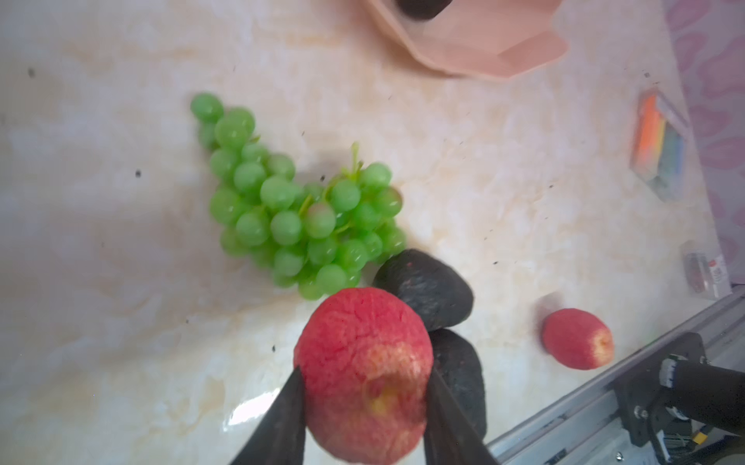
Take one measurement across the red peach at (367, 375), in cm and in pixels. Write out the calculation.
Physical span ≈ 4.2 cm
Edge pixels: (300, 368), (427, 382)
Apparent span = √((427 − 300)² + (382 − 368)²) = 128 px
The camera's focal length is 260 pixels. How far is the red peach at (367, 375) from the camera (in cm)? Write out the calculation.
Distance from the camera = focal length × physical span ÷ apparent span = 260 × 4.2 ÷ 128 = 8.5 cm
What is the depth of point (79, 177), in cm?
15.6
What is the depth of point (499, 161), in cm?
28.0
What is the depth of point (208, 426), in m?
0.17
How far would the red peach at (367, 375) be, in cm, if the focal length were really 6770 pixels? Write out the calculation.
Distance from the camera = focal length × physical span ÷ apparent span = 6770 × 4.2 ÷ 128 = 222.1 cm
